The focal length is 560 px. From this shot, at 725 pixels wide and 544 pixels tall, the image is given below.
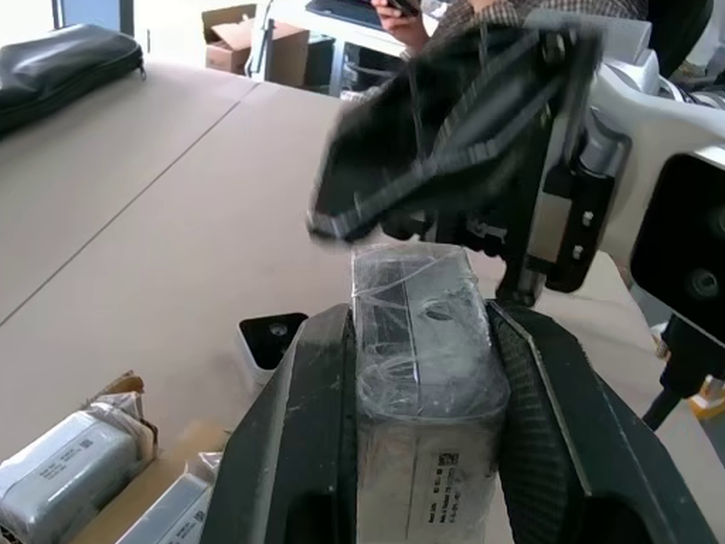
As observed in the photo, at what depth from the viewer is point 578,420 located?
0.065 meters

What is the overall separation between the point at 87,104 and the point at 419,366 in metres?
0.518

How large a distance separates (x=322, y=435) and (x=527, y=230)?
0.104 metres

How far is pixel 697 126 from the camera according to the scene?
131 millimetres

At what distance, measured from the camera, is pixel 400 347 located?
89 millimetres

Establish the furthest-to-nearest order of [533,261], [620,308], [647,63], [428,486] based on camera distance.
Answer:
[620,308], [647,63], [533,261], [428,486]

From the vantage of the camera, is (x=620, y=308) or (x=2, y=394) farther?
(x=620, y=308)

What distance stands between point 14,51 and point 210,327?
34.3 cm

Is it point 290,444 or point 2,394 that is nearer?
point 290,444

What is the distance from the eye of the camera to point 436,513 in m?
0.091

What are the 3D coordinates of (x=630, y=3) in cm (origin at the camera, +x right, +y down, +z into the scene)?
(40.6, -40.7, 83.8)

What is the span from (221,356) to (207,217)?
140mm

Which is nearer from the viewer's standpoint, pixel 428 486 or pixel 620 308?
pixel 428 486

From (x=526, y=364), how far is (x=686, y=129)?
0.294 ft

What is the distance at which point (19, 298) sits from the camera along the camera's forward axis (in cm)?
28.7

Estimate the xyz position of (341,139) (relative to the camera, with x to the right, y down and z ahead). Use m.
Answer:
(-0.004, -0.028, 0.117)

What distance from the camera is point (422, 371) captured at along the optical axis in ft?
0.276

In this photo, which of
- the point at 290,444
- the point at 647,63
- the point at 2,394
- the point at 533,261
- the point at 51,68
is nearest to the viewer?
the point at 290,444

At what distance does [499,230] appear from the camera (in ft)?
0.536

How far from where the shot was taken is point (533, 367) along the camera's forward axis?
0.075 m

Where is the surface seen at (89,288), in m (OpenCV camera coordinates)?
(-0.150, 0.009, 0.305)

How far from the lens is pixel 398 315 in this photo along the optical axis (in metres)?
0.095

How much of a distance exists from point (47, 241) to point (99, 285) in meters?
0.054
